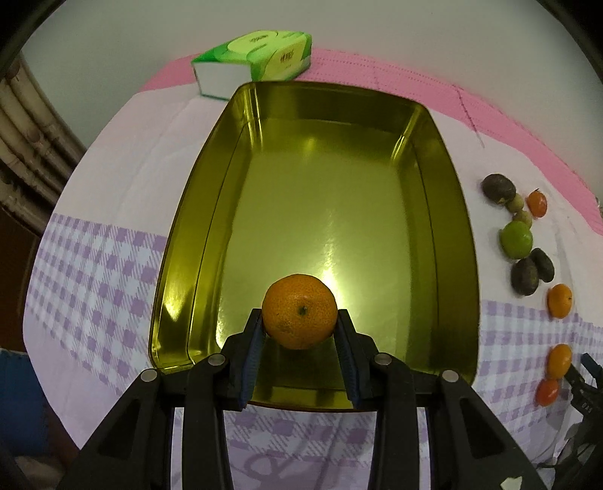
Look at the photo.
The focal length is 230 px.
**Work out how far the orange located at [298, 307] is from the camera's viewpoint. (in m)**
It's 0.107m away.

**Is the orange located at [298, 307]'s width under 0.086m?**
yes

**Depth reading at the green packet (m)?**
0.171m or so.

